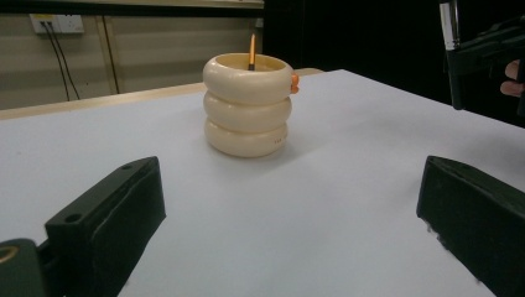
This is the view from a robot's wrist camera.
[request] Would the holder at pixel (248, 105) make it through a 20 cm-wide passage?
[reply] Yes
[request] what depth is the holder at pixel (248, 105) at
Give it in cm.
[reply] 27.5 cm
